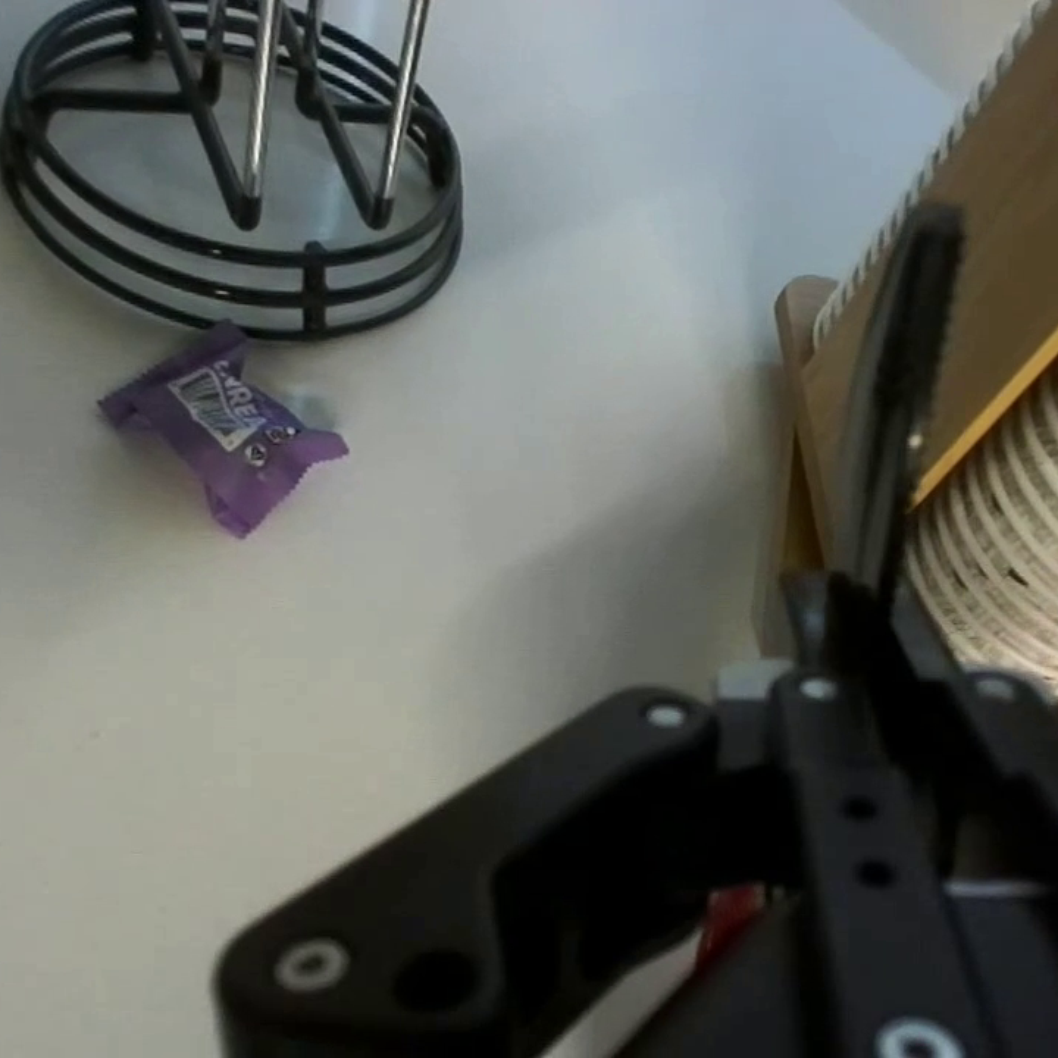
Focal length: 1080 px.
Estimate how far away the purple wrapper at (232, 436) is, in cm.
34.2
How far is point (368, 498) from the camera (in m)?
0.361
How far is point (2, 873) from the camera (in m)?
0.259
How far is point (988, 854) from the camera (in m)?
0.115
